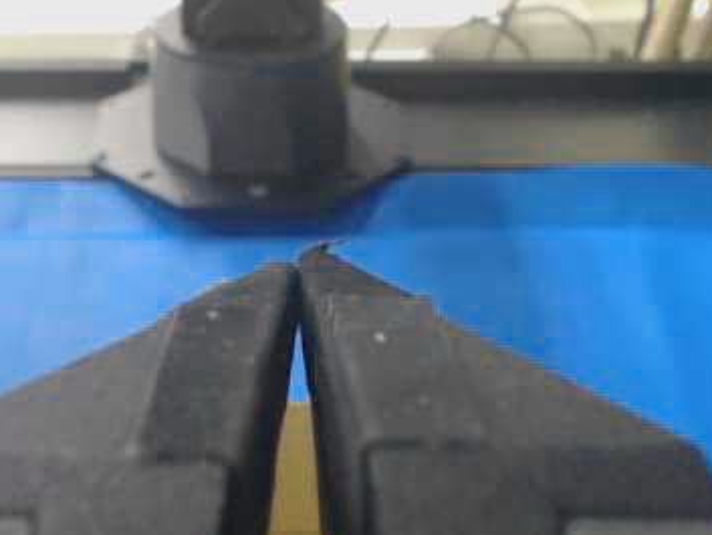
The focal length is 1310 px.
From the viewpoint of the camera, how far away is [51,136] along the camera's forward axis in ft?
2.453

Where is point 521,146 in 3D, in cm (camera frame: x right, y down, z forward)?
(9.2, -6.8, 74.4)

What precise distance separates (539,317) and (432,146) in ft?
0.580

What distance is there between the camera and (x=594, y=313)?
59.6 cm

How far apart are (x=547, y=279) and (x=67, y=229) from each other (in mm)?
243

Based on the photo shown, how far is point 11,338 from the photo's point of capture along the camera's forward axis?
58.5cm

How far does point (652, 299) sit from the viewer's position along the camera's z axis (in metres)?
0.610

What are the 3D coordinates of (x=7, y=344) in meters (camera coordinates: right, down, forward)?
(-0.157, 0.035, 0.580)

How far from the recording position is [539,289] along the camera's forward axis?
61.0 cm

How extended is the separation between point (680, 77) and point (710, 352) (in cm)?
29.7

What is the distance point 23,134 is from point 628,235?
0.344 metres

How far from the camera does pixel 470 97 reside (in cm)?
79.5

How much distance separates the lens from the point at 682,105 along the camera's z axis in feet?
2.621

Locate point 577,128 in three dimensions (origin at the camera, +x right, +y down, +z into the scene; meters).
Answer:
(0.127, -0.080, 0.766)

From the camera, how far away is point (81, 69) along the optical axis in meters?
0.803

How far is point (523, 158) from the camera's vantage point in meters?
0.729

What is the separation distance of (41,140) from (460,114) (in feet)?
0.804

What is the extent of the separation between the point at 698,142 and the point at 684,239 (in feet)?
0.386
